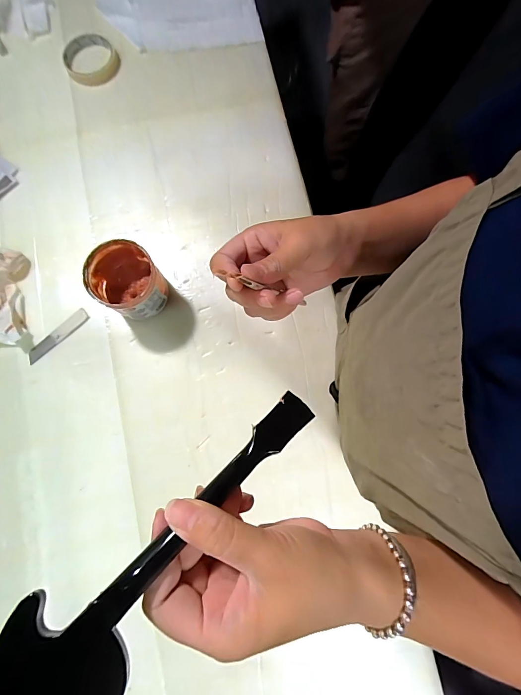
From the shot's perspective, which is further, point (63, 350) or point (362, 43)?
point (362, 43)

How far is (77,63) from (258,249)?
578 mm

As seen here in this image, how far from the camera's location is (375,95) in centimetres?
63.7

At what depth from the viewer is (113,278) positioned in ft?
1.54

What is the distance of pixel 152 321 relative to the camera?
1.619 ft

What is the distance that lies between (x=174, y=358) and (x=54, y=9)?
0.67 meters

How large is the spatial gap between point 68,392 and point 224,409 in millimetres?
216

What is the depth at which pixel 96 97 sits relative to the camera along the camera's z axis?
55.9 centimetres

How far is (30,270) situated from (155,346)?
22.4 cm

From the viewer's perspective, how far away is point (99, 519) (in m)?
0.44

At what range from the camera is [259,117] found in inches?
22.15

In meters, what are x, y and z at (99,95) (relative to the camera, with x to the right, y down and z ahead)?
(-0.265, -0.415, 0.559)

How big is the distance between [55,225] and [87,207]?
0.182ft

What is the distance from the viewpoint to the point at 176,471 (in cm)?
45.3

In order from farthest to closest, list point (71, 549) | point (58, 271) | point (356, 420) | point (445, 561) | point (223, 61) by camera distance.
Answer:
point (223, 61), point (58, 271), point (71, 549), point (356, 420), point (445, 561)

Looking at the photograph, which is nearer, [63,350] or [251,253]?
[251,253]

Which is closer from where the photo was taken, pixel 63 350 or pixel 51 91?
pixel 63 350

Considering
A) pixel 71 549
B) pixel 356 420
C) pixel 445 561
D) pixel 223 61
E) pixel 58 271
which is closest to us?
pixel 445 561

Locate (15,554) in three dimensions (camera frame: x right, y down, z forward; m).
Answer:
(-0.318, 0.269, 0.440)

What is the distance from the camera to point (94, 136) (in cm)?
54.3

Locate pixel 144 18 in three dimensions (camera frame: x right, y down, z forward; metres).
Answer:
(-0.195, -0.555, 0.572)

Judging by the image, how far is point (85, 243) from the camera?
521 mm

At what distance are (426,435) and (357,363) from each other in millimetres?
84
